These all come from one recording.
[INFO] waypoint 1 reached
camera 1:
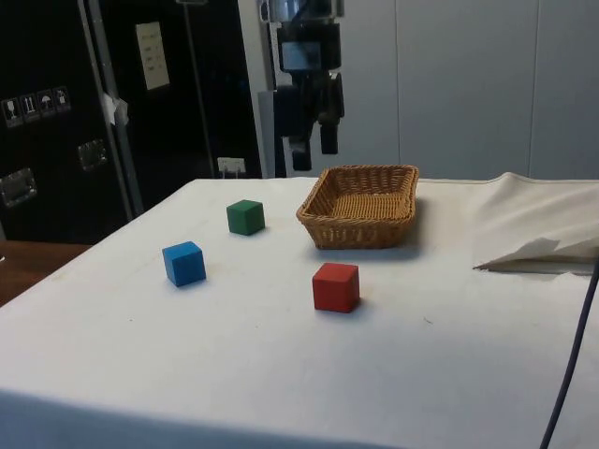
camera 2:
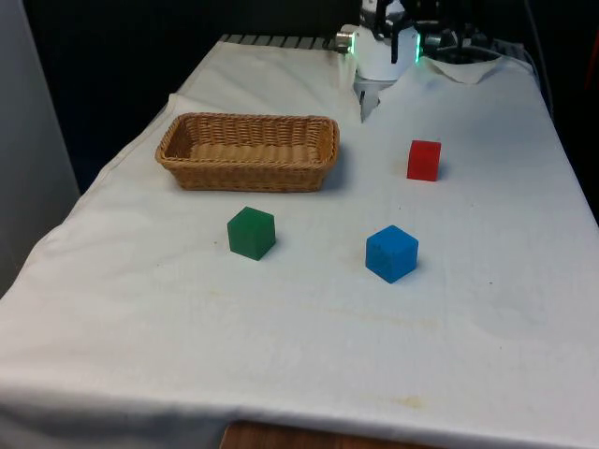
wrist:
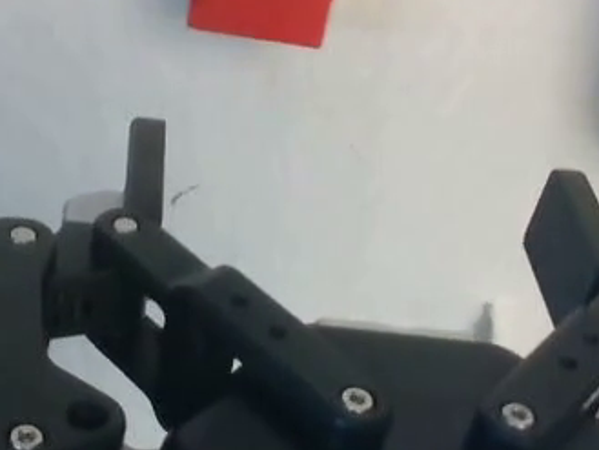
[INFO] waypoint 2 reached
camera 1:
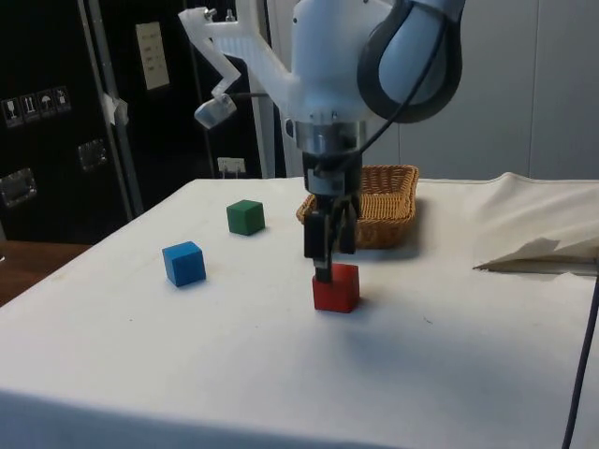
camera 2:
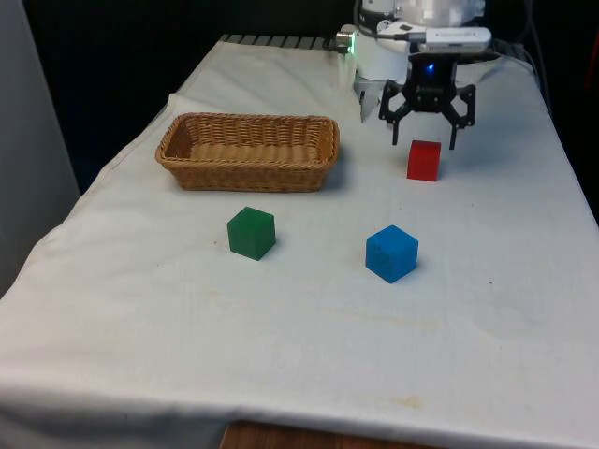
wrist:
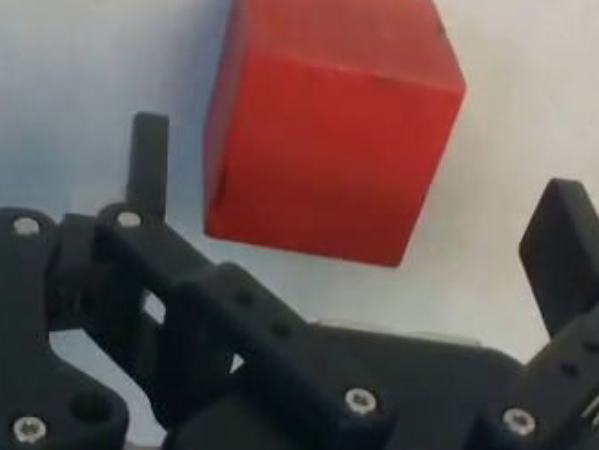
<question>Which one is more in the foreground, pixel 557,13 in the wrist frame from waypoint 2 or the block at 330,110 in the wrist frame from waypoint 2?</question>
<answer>The closer one is the block at 330,110 in the wrist frame from waypoint 2.</answer>
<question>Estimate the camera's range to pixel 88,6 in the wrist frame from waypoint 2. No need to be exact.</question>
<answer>It's about 28 cm away.</answer>
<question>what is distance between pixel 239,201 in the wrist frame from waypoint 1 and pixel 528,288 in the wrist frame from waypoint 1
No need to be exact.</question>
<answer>About 14 cm apart.</answer>
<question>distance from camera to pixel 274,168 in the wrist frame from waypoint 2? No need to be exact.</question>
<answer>Depth: 26 cm.</answer>
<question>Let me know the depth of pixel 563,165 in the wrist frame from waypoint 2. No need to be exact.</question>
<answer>Around 32 cm.</answer>
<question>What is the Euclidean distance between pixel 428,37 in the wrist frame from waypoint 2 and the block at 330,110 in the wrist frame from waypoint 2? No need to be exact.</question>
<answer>Best guess: 3 cm.</answer>
